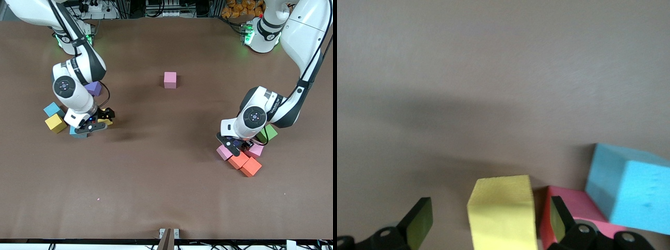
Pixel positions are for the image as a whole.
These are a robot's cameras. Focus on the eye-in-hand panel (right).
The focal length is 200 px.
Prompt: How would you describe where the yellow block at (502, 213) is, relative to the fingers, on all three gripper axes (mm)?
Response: right 9, then down 13, then back 0

